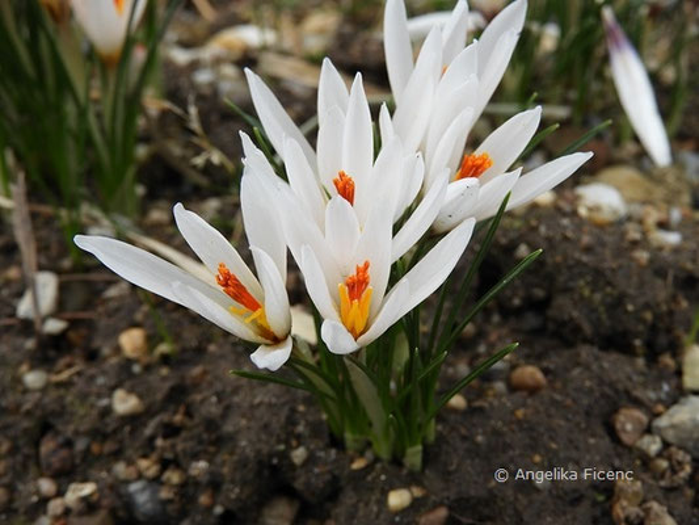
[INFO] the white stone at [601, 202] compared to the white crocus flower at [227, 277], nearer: the white crocus flower
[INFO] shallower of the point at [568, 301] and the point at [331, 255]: the point at [331, 255]
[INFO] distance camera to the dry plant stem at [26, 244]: 341mm
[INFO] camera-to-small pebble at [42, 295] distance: 353mm
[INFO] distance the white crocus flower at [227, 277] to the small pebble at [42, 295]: 114mm
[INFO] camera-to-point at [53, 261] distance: 368mm
